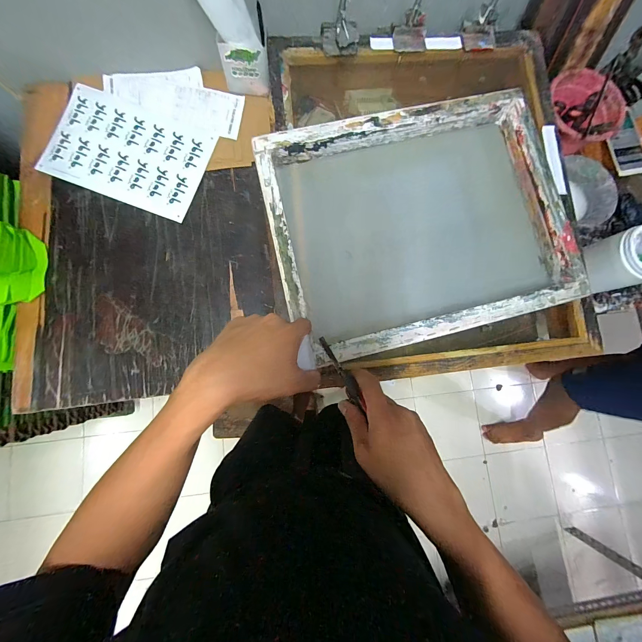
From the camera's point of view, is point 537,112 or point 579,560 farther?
point 579,560

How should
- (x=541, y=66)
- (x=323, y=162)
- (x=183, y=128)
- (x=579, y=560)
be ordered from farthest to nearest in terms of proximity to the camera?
(x=579, y=560) > (x=183, y=128) > (x=541, y=66) > (x=323, y=162)

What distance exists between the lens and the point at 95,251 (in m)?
0.582

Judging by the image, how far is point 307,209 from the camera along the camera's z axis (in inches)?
17.75

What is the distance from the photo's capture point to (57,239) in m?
0.578

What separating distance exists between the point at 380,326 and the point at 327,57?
0.471 metres

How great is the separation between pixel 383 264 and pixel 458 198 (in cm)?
17.7

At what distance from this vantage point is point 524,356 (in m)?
0.444

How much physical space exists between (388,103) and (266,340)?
1.980ft

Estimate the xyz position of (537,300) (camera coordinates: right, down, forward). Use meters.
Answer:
(0.320, -0.030, 0.415)

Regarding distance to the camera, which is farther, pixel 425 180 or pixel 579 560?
pixel 579 560

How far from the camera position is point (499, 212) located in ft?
1.571

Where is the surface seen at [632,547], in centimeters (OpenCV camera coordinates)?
(146.0, 106.2, 131.4)

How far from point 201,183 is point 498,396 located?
4.979 feet

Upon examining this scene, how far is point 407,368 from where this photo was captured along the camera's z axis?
0.439 m

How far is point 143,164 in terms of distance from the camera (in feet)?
1.981

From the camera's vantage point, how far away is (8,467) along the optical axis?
4.029 feet

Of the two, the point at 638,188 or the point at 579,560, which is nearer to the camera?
the point at 638,188

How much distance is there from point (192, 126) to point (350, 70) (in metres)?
0.353

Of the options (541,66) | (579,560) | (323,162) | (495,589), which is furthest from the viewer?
(579,560)

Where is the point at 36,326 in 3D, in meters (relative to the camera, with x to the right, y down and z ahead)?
(-0.558, 0.011, 0.550)

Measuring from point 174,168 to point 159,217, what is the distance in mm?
115

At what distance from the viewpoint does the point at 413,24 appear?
47.9cm
